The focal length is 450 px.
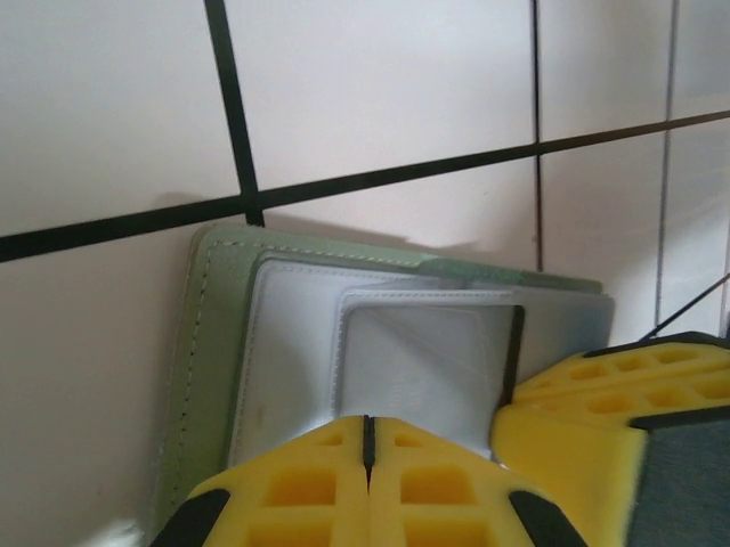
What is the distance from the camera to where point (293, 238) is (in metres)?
0.094

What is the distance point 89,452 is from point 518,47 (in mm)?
148

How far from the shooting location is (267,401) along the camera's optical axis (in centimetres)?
9.5

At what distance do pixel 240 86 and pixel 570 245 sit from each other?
131mm

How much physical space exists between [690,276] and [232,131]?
261mm

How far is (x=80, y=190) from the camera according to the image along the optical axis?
0.074 m

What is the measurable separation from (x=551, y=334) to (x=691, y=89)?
0.154m

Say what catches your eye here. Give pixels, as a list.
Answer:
- clear window pocket (422,365)

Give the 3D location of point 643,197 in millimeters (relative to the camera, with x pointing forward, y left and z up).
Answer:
(197, -124, 35)

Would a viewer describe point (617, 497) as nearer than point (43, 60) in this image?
No

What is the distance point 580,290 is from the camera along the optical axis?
0.164 meters

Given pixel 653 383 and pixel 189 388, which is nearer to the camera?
pixel 189 388

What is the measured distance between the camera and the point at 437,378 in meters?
0.121

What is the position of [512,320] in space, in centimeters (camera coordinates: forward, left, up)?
(13.5, -4.5, -1.3)

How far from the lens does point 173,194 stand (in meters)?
0.083

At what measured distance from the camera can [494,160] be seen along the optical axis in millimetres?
134

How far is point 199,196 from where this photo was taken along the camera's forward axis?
86 millimetres

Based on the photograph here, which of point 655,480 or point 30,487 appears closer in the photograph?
point 30,487
